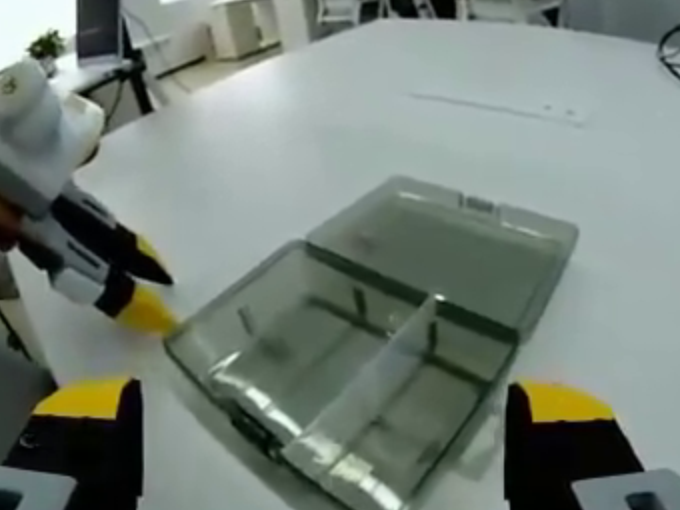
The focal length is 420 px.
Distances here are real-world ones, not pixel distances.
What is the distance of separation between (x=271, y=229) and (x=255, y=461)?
0.217m

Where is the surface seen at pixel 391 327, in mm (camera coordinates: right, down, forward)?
(32, 45, 260)

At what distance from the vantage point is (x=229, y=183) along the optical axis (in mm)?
460

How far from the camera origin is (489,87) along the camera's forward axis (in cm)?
57.5

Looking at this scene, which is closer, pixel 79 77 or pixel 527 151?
pixel 527 151

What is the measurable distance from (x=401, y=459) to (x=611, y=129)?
0.448m

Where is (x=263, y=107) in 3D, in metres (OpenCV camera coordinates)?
(-0.126, -0.240, 0.653)

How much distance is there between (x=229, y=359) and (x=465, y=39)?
88.3 cm

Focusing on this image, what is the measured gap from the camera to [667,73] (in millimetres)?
558

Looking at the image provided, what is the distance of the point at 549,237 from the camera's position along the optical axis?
0.878 feet

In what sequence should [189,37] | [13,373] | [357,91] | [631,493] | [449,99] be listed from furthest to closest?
[189,37] → [357,91] → [449,99] → [13,373] → [631,493]

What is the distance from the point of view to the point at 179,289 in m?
0.328

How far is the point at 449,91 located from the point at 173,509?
60.4cm

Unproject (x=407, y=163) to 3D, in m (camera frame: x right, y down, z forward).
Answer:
(0.070, -0.095, 0.430)

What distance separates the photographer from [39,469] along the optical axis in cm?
8.6

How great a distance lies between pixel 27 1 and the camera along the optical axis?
9.612ft

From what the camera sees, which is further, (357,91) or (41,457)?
(357,91)

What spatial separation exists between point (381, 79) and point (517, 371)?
578 millimetres

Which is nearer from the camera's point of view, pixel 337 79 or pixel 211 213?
pixel 211 213

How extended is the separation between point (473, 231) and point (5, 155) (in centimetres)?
30.1

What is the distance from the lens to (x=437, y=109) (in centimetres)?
53.7

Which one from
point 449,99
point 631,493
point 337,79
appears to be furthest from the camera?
point 337,79

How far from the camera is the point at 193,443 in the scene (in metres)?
0.219
